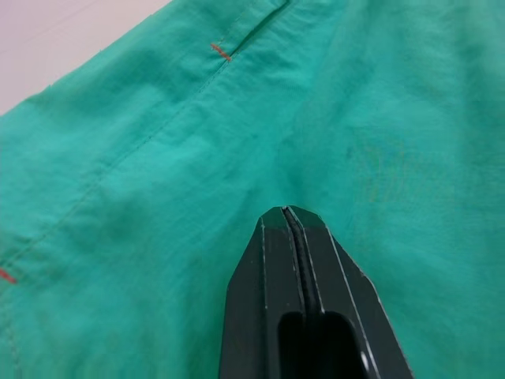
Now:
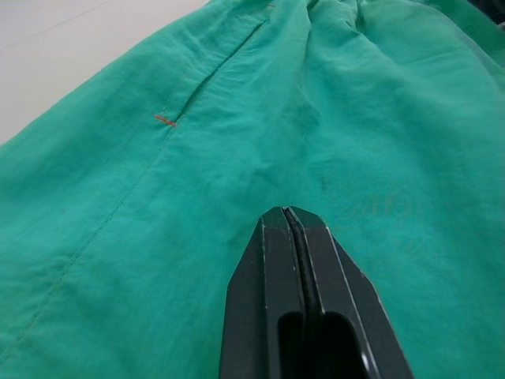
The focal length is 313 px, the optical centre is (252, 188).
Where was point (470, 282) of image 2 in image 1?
out of view
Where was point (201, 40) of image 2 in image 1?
out of view
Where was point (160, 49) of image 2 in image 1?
out of view
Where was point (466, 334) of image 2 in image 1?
out of view
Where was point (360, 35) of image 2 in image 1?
out of view
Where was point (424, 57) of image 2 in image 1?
out of view
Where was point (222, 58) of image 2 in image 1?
out of view
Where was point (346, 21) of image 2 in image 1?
out of view
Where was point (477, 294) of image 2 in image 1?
out of view
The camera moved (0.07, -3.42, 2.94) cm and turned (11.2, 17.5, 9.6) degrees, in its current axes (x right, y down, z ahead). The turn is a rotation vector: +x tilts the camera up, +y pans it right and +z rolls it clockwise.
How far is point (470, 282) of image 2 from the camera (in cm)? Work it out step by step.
Match in image 1: out of view, so can't triangulate
Estimated depth ≈ 8.2 cm
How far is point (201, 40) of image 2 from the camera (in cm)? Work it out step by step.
Match in image 1: out of view, so can't triangulate
Estimated depth ≈ 14.4 cm
